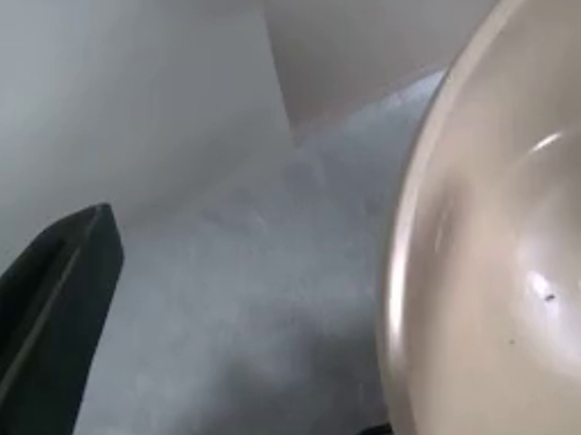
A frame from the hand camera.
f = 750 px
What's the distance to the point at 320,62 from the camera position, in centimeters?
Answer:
It's 57.2 centimeters away.
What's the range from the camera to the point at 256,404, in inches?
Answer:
Its depth is about 26.2 inches.
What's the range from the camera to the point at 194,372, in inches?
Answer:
I'd say 26.5 inches.
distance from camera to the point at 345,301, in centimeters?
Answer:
It's 67.4 centimeters away.
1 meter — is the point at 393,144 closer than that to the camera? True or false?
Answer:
true
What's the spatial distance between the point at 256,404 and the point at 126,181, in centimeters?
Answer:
roughly 28.5 centimeters
